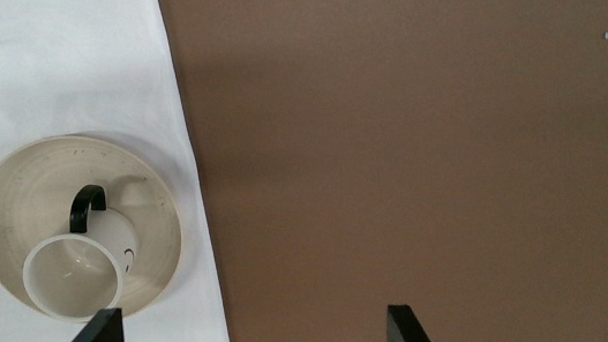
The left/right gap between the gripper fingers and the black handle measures 18.4 cm left.
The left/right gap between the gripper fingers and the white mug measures 23.2 cm left.
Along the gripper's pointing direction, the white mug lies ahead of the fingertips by 35.1 cm.
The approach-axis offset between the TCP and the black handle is 29.2 cm.
